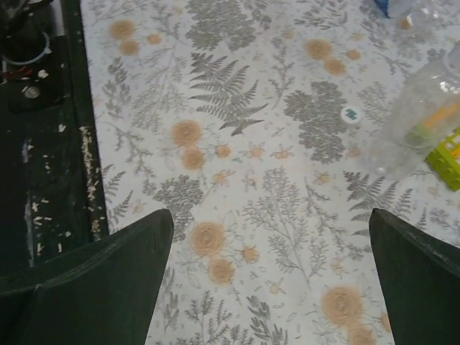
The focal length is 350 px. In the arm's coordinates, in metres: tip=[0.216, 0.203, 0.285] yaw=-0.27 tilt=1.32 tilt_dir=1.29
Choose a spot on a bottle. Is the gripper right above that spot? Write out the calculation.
Bottle: at (438, 96)
Where the gripper would land: (262, 294)
Error right in the image ≈ 0.147 m
Error up in the image ≈ 0.142 m
Image right, in the arm's axes = (cos(yaw), sin(yaw)) = (cos(-0.27), sin(-0.27)) = (0.964, -0.267)
Image up, in the arm's axes = (-sin(yaw), cos(yaw)) = (0.267, 0.964)
Move = error right × image right + error up × image up = 0.147 × (0.964, -0.267) + 0.142 × (0.267, 0.964) = (0.180, 0.098) m
New position = tip + move = (0.216, 0.203) + (0.180, 0.098) = (0.396, 0.301) m
Distance to move = √(0.180² + 0.098²) = 0.205 m
Lined up (within 0.02 m)? 0.205 ≥ 0.02, so no
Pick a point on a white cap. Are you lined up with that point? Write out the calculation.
White cap: at (350, 115)
Where the gripper would land: (262, 294)
Error right in the image ≈ 0.115 m
Error up in the image ≈ 0.229 m
Image right, in the arm's axes = (cos(yaw), sin(yaw)) = (cos(-0.27), sin(-0.27)) = (0.964, -0.267)
Image up, in the arm's axes = (-sin(yaw), cos(yaw)) = (0.267, 0.964)
Move = error right × image right + error up × image up = 0.115 × (0.964, -0.267) + 0.229 × (0.267, 0.964) = (0.172, 0.190) m
New position = tip + move = (0.216, 0.203) + (0.172, 0.190) = (0.388, 0.393) m
Distance to move = √(0.172² + 0.190²) = 0.256 m
Lined up (within 0.02 m)? 0.256 ≥ 0.02, so no
